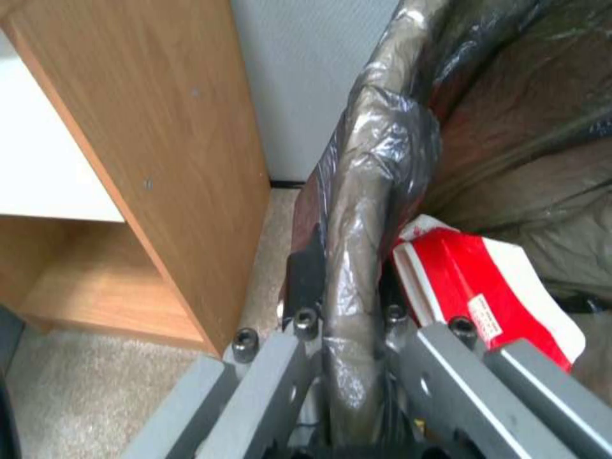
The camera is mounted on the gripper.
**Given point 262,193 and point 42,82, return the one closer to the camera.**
Point 42,82.

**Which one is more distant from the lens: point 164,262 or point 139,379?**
Point 139,379.

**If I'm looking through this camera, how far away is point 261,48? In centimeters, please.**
48.5cm.

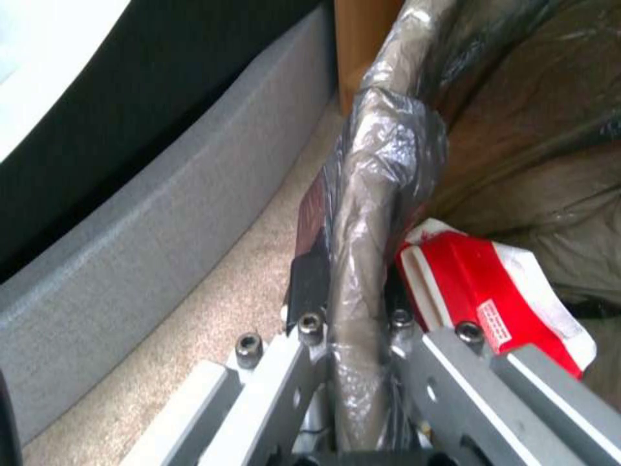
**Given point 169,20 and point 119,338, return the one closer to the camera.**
Point 169,20.

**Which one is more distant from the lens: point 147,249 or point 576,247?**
Point 147,249.

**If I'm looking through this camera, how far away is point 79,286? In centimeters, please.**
36.5cm.

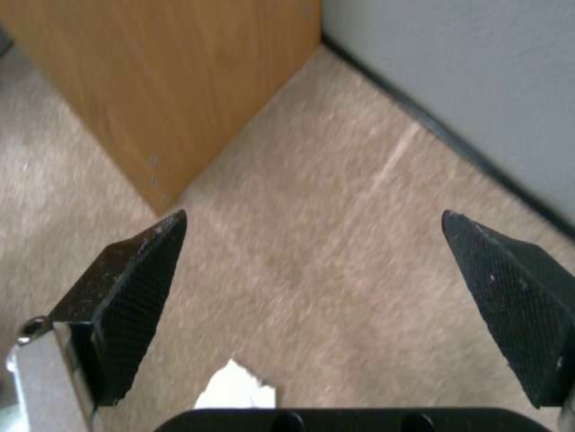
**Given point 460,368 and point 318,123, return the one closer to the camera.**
Point 460,368.

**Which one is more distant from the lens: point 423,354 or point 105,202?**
Point 105,202.

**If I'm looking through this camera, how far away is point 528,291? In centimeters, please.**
7.6cm.

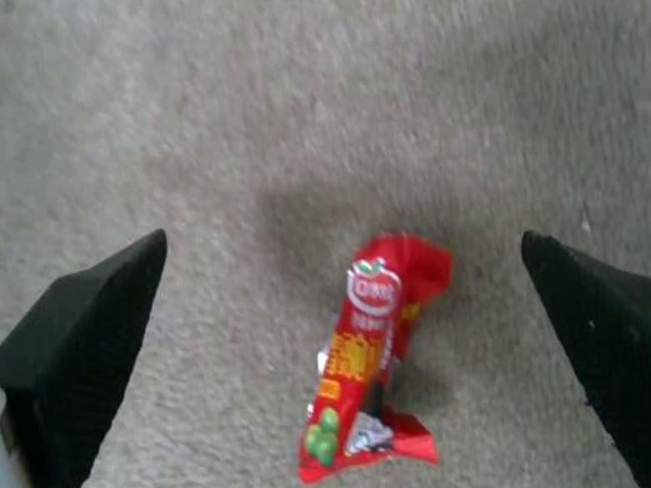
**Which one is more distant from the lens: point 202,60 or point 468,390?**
Point 202,60.

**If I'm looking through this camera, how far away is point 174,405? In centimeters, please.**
17.9cm.

